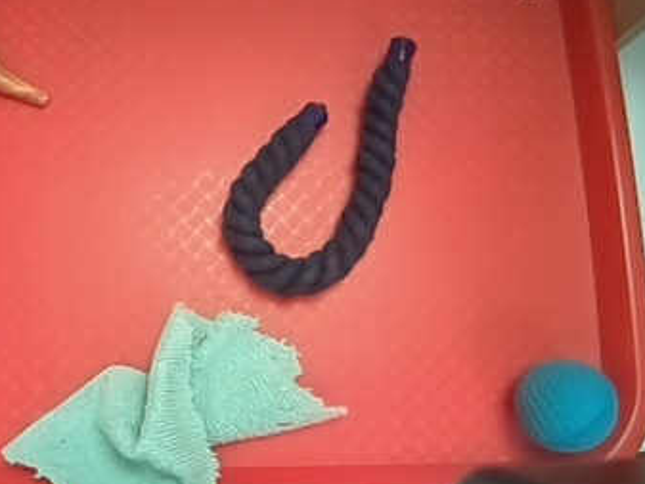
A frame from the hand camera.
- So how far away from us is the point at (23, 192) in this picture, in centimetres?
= 28.7
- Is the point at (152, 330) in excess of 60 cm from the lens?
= No.
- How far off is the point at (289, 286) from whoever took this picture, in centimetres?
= 29.5
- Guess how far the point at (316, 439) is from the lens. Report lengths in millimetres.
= 289
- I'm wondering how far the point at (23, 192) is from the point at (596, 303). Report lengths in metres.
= 0.284
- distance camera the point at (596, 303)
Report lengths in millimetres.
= 330
